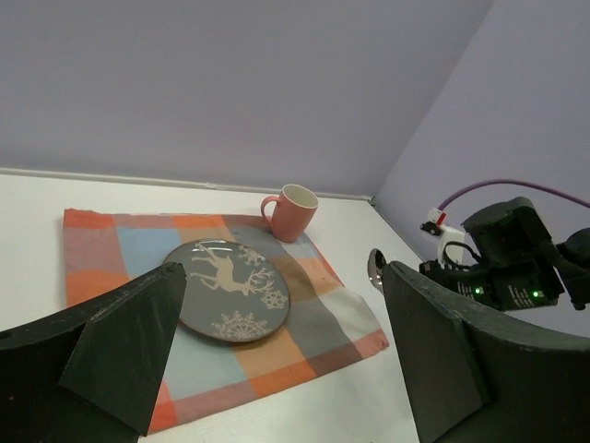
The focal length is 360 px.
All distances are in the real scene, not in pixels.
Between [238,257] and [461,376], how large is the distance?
0.588 metres

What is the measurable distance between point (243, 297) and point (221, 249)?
0.347ft

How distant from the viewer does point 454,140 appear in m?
0.941

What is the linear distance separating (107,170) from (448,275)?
2.141 feet

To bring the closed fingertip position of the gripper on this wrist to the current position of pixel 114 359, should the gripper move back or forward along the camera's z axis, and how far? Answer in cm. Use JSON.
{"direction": "back", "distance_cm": 5.5}

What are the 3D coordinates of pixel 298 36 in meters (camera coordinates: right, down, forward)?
(0.002, -0.374, 0.705)

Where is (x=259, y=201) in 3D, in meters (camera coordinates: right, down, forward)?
(-0.090, -0.059, 0.857)

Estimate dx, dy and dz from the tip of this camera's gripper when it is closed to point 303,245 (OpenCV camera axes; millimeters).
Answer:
(20, 23, 628)

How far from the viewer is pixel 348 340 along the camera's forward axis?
0.612 m

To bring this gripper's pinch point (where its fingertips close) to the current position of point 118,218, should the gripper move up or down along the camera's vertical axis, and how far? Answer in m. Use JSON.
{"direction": "up", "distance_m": 0.031}

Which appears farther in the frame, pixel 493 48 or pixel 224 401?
pixel 493 48

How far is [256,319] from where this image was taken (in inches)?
21.98

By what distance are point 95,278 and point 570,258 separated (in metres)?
0.586

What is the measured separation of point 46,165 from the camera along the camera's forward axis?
2.164ft

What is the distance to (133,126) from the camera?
68.4 centimetres

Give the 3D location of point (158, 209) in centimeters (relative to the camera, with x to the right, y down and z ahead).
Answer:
(-26.5, -3.2, 68.5)

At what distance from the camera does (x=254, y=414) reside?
1.478 feet

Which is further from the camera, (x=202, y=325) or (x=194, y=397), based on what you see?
(x=202, y=325)

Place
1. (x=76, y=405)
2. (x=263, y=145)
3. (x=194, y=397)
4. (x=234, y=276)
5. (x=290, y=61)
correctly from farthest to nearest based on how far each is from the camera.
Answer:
1. (x=263, y=145)
2. (x=290, y=61)
3. (x=234, y=276)
4. (x=194, y=397)
5. (x=76, y=405)

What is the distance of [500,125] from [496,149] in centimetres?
5.8

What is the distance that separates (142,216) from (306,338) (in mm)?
362

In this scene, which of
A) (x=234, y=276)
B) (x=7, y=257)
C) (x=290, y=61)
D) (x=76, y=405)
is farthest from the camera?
(x=290, y=61)

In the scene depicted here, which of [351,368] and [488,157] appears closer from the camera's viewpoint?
[351,368]

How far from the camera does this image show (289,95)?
785 mm

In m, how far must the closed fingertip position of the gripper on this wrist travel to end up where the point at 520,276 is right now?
0.353

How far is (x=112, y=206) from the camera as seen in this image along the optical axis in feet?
2.118

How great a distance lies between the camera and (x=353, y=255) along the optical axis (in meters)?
0.835
